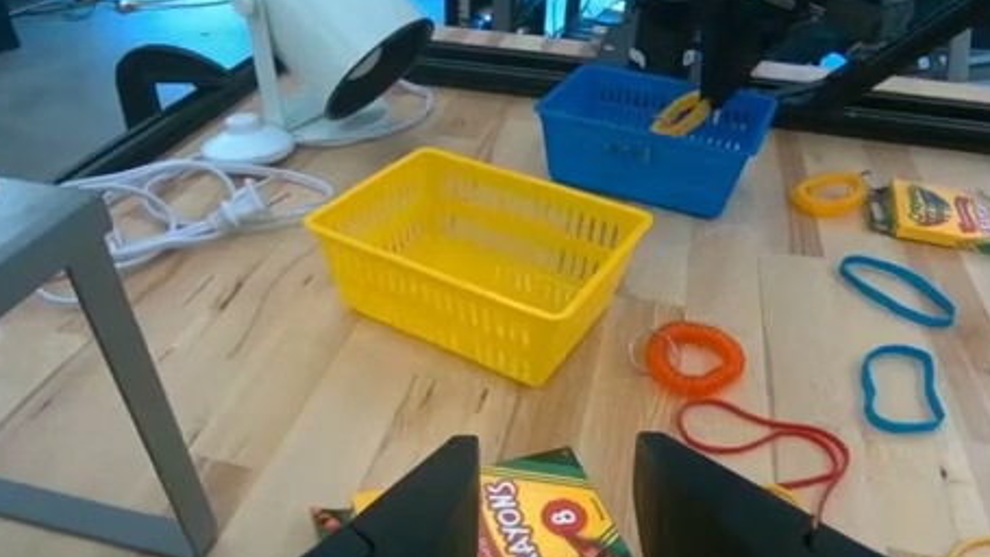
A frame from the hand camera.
Question: how far left-right is the blue bin @ (610, 157) relative to the hand
Round it.
Answer: Right: 6 cm.

Question: How far sideways must you move the gripper to be aligned with the orange coil @ (682, 333)? Round it.
Answer: Right: 9 cm.

Question: how far till the fingertips are even with the yellow bin @ (479, 255)
Round it.
Answer: Around 33 cm.

